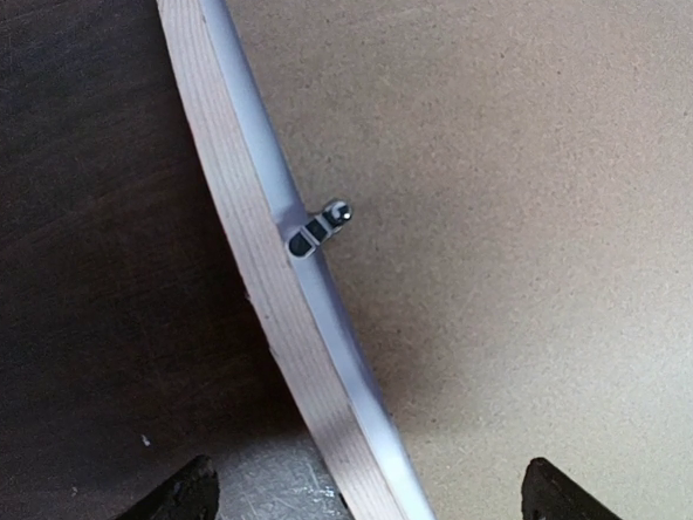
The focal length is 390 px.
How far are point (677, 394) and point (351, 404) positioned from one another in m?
0.202

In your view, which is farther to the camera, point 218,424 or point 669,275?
point 669,275

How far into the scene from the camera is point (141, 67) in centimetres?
12.9

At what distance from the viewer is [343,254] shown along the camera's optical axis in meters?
0.135

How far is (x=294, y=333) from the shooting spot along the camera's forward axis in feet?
0.384

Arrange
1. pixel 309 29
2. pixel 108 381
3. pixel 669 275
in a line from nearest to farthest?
pixel 108 381
pixel 309 29
pixel 669 275

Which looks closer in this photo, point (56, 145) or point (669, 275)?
point (56, 145)

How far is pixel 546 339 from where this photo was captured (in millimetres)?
146

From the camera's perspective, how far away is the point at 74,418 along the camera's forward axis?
10.9 centimetres

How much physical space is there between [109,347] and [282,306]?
65 mm

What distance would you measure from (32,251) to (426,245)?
0.476 feet

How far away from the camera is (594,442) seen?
0.506 ft

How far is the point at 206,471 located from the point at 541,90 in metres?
0.193

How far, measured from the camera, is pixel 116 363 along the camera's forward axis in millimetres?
117

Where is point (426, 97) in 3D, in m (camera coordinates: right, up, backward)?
(0.031, 0.064, -0.144)

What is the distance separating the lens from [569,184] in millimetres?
153

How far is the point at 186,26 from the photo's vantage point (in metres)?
0.122

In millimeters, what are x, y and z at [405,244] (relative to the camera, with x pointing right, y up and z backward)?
(21, 6, -139)

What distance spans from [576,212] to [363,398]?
0.394 feet

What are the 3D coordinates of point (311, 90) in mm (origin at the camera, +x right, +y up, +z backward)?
(-13, 63, -138)

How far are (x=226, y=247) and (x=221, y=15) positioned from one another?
0.091 meters

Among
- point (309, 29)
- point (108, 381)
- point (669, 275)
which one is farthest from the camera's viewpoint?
point (669, 275)

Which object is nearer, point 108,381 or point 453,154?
point 108,381
